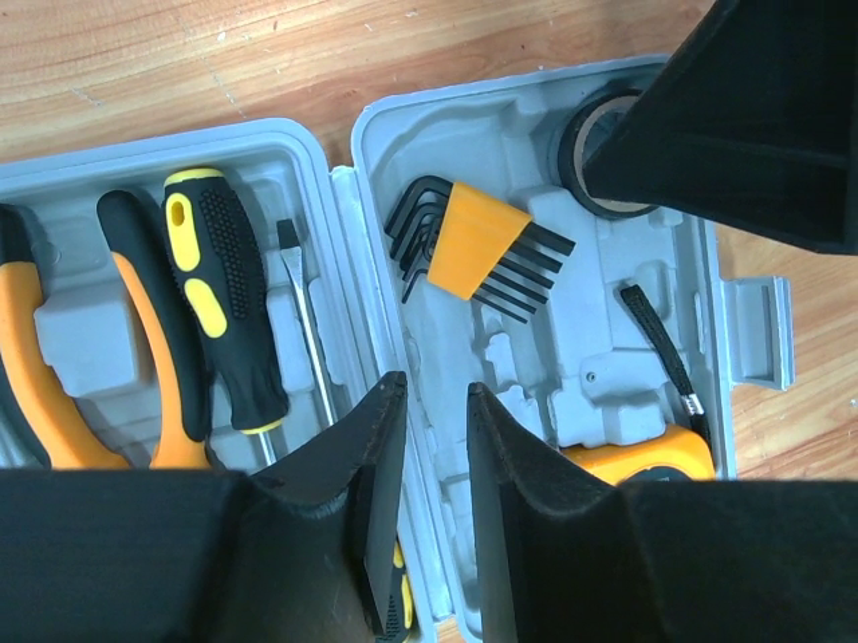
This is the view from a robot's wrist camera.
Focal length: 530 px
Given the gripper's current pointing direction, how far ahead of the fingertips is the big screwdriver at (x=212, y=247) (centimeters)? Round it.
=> Approximately 3 centimeters.
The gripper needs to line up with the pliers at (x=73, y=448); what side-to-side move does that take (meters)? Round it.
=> 0.11 meters to the left.
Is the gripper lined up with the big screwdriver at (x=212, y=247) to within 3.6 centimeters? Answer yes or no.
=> No.
